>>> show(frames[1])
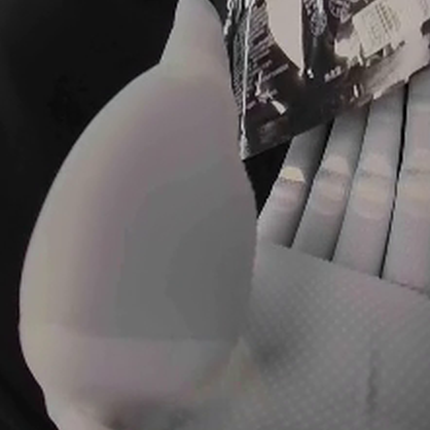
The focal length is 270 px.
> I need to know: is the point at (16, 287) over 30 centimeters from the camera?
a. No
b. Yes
b. Yes
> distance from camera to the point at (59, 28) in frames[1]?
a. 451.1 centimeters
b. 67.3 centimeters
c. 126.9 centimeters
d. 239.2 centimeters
b. 67.3 centimeters
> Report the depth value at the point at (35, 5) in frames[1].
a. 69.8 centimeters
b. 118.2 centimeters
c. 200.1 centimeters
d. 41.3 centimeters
a. 69.8 centimeters
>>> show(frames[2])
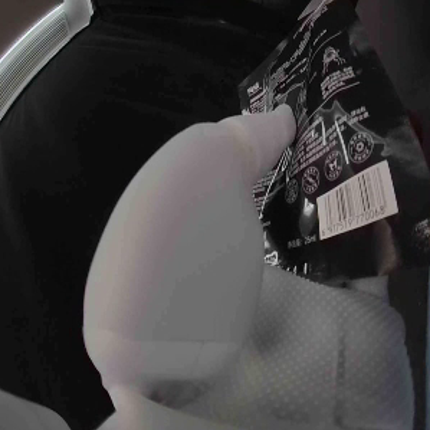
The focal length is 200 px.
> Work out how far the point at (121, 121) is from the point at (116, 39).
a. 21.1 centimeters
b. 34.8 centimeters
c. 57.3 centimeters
c. 57.3 centimeters
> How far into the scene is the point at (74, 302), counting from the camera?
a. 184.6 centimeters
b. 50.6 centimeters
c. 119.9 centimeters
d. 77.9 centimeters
b. 50.6 centimeters
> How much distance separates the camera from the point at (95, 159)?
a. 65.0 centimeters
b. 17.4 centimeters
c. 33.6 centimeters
a. 65.0 centimeters
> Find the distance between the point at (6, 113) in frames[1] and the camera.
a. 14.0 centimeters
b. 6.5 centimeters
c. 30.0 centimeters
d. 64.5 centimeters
d. 64.5 centimeters
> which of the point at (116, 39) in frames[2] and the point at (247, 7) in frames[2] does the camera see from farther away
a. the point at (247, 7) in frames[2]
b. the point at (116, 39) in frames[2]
b. the point at (116, 39) in frames[2]
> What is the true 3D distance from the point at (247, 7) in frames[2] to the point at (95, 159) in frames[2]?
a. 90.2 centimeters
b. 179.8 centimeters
a. 90.2 centimeters
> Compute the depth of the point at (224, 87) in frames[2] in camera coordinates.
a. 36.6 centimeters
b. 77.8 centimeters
b. 77.8 centimeters
